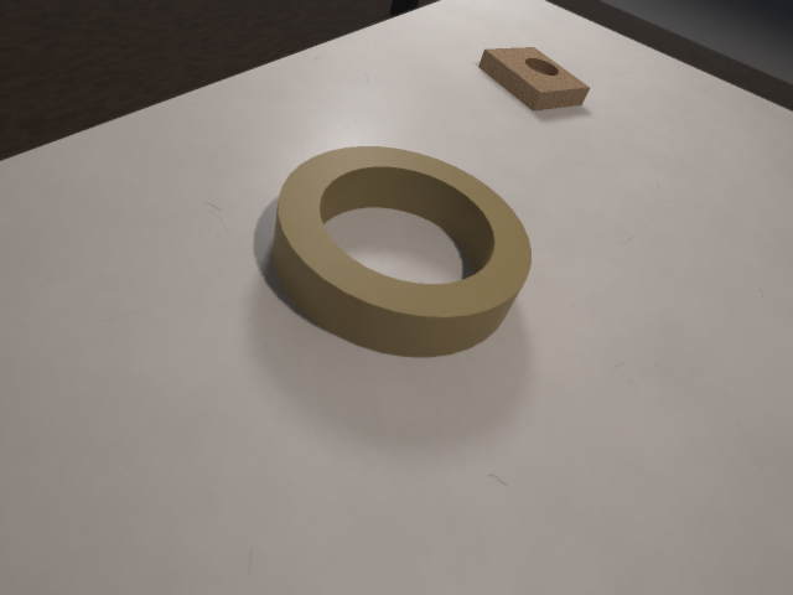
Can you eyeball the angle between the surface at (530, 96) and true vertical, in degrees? 0 deg
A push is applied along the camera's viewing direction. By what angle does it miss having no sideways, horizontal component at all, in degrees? 46 deg
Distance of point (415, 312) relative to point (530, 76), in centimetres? 27.6 centimetres
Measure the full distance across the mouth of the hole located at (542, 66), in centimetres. 2.7 centimetres
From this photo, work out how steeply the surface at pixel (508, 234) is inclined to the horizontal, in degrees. 0 deg
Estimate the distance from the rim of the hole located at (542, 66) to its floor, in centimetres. 0.8 centimetres
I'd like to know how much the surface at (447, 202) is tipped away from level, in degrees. 90 deg
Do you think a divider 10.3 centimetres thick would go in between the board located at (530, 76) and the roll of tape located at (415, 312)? yes
